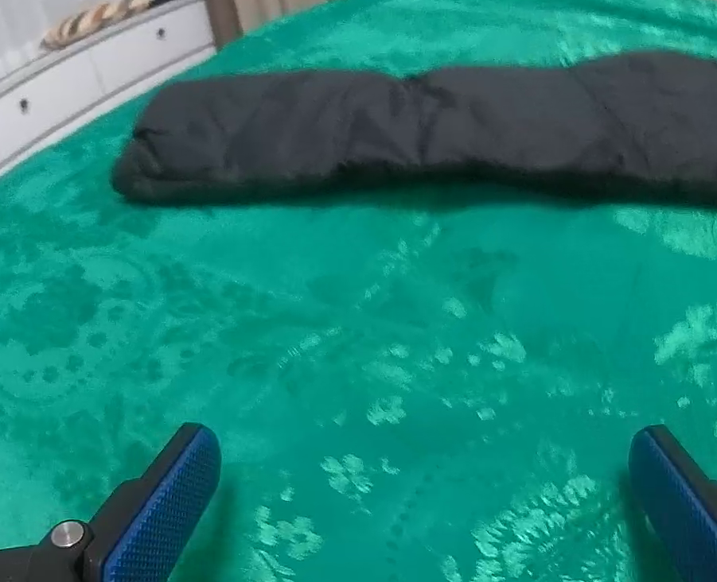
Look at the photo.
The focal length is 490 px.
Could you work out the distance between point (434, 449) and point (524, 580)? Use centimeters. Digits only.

4.5

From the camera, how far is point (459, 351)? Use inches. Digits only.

6.1

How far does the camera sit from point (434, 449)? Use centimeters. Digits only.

13.0

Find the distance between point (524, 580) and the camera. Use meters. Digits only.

0.096

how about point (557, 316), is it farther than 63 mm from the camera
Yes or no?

Yes

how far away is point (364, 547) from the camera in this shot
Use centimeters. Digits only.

11.2

